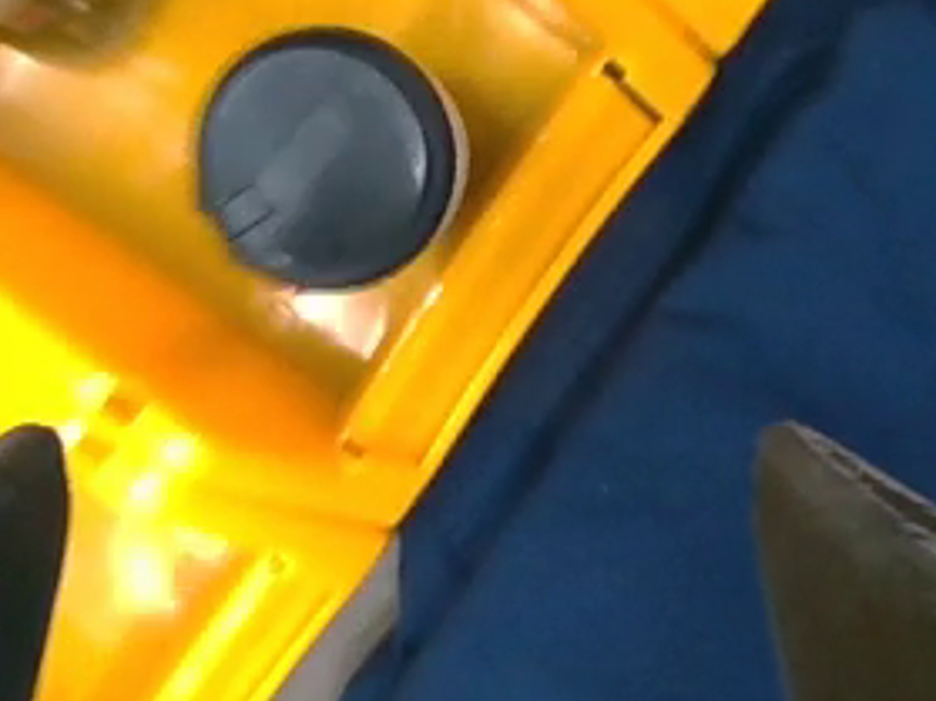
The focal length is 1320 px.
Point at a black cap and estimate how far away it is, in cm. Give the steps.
Location: (327, 145)
Opposite edges: (199, 159), (461, 159)
Apparent size = 461 − 199 = 262 px
Real size ≈ 4.0 cm
Depth = focal length × real size ÷ apparent size = 1320 × 4.0 ÷ 262 = 20.2 cm
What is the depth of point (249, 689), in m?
0.29
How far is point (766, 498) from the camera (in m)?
0.15
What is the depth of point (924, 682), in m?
0.10
